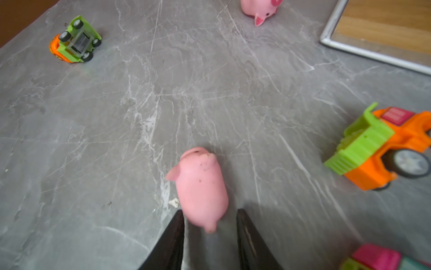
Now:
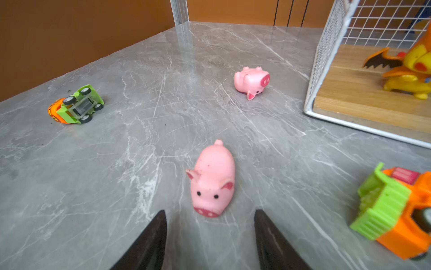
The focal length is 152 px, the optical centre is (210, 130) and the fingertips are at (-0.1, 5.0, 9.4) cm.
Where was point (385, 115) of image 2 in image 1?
[425, 40]
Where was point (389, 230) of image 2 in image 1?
[354, 168]
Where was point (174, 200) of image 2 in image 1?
[172, 134]
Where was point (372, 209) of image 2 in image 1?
[344, 150]
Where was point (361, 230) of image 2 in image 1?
[331, 166]
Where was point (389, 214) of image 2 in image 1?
[359, 155]
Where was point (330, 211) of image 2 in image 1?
[314, 147]
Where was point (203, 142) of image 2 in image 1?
[200, 80]
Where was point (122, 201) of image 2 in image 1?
[129, 134]
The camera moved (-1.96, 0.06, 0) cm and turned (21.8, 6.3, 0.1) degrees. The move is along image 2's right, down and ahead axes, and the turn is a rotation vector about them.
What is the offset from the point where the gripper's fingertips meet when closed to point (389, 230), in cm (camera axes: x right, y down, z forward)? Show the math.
In image 1: (354, 168)
Lens distortion: small
Without the rotation = (354, 168) rotated by (-21.8, -6.3, -0.1) degrees = (347, 231)
Shift in x = 347 - 389 = -42 px
Pixels from centre = 347 - 210 = 137 px
Depth = (focal length * move right - pixels from centre * move ahead) / shift = (152 * (-1.96) - 137 * 0) / (-42) = (-297.92 - 0) / (-42) = -297.92 / (-42) = 7.1 cm
Right of the camera ≈ 8.4 cm
Down from the camera ≈ 4.4 cm
Offset = (right, down, depth) - fingertips = (8.4, 4.4, 7.1) - (-0.1, 5.0, 9.4) = (8.5, -0.6, -2.3) cm
Between the fingers? no
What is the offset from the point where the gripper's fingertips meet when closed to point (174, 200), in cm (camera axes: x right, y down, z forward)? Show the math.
In image 1: (172, 134)
Lens distortion: small
Without the rotation = (172, 134) rotated by (-21.8, -6.3, -0.1) degrees = (149, 197)
Shift in x = 149 - 174 = -25 px
Pixels from centre = 149 - 210 = -61 px
Depth = (focal length * move right - pixels from centre * move ahead) / shift = (152 * (-1.96) - (-61) * 0) / (-25) = (-297.92 - 0) / (-25) = -297.92 / (-25) = 11.9 cm
Right of the camera ≈ -2.8 cm
Down from the camera ≈ 5.2 cm
Offset = (right, down, depth) - fingertips = (-2.8, 5.2, 11.9) - (-0.1, 5.0, 9.4) = (-2.7, 0.2, 2.5) cm
Between the fingers? no
